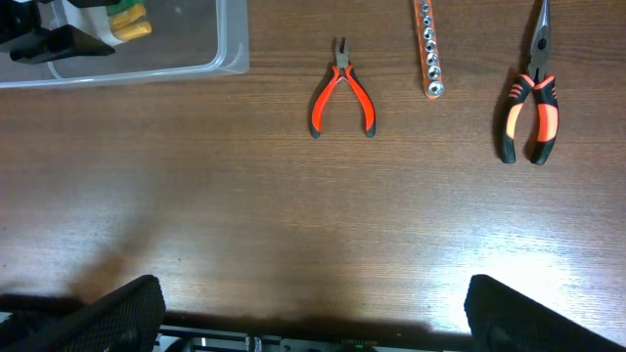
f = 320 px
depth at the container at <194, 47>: 388 mm
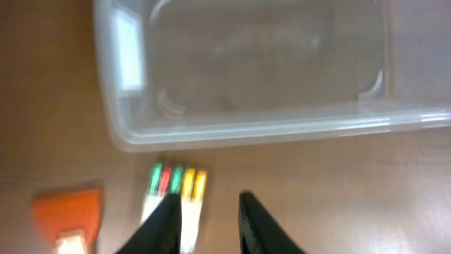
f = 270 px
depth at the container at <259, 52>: 331 mm
